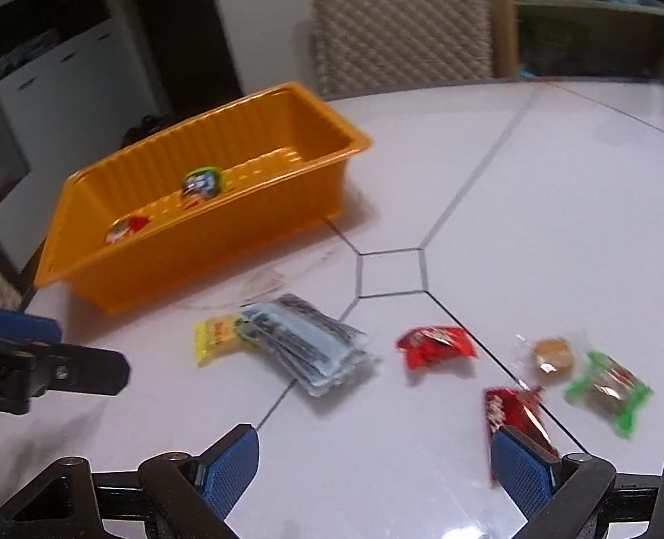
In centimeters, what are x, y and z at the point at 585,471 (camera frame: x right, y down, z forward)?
(4.9, 3.9, 7.7)

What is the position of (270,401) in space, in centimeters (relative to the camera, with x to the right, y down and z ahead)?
(-3.7, 7.7, 26.9)

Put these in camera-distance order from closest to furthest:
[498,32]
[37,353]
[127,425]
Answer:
[37,353] → [127,425] → [498,32]

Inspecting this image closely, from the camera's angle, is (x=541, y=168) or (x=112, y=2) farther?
(x=112, y=2)

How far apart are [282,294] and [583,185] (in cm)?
27.1

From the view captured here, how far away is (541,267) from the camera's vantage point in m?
0.304

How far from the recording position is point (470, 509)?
0.194 meters

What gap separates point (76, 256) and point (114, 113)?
8.883 ft

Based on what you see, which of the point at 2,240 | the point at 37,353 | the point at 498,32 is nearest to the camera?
the point at 37,353

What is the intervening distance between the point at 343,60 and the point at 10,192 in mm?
1733

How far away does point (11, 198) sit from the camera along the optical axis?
1.863 m

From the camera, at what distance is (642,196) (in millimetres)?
341

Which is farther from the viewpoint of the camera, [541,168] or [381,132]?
[381,132]

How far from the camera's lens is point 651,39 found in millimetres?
1089

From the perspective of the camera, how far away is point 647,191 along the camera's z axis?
0.346 meters

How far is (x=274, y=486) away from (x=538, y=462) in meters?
0.170

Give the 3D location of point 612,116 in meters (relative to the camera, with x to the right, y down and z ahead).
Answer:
(0.320, -0.188, 0.462)

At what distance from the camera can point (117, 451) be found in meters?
0.262

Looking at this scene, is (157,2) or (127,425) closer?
(127,425)

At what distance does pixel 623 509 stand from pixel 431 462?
0.512 feet

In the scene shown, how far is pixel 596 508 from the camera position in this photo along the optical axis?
0.065m

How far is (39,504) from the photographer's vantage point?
67 millimetres

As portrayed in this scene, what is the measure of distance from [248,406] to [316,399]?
42 millimetres
